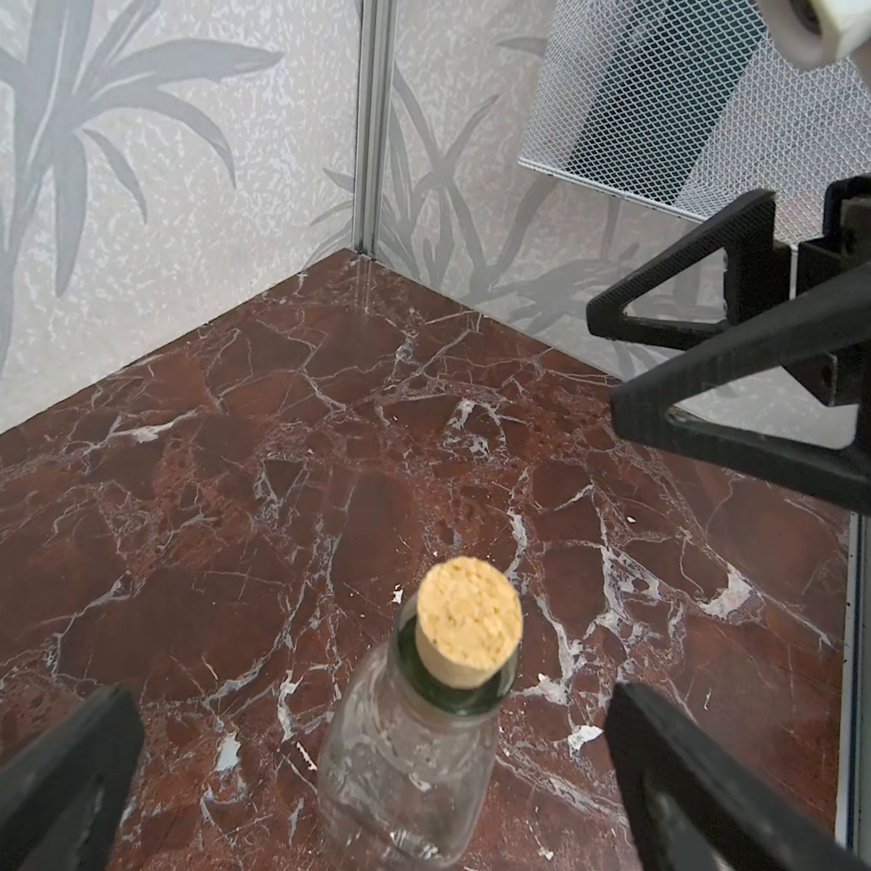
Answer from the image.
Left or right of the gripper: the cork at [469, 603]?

I'm going with right.

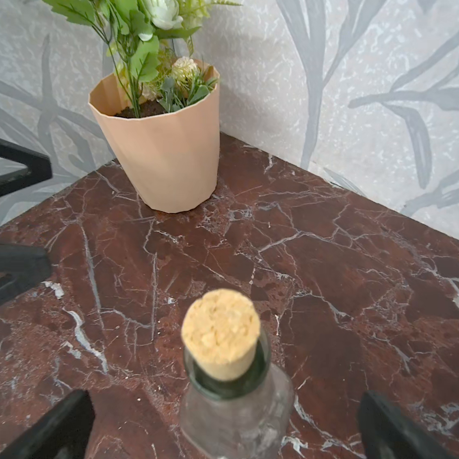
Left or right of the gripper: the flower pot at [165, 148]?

I'm going with left.

